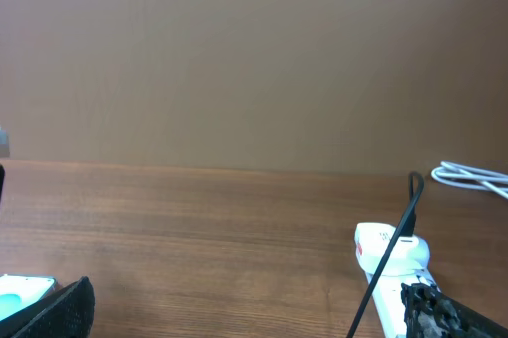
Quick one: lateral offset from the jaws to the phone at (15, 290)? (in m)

I'd say 0.247 m left.

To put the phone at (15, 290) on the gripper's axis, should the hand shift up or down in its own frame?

Move down.

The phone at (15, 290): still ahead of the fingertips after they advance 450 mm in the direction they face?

no

